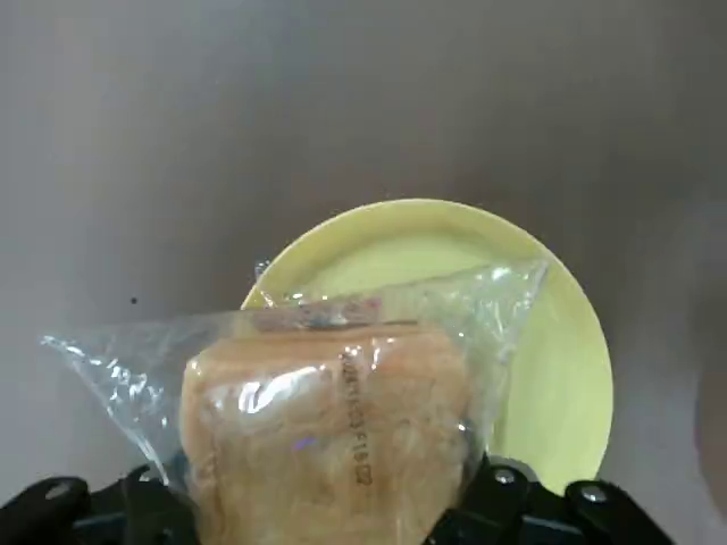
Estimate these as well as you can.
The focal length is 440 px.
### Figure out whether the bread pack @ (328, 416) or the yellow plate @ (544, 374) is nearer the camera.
The bread pack.

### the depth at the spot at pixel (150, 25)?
Approx. 23.2 centimeters.

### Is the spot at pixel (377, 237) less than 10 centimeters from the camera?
No.

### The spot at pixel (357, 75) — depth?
Approx. 23.1 centimeters.

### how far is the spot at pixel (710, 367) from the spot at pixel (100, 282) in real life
Approx. 32.3 centimeters.

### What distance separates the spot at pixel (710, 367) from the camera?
Approx. 22.8 centimeters.

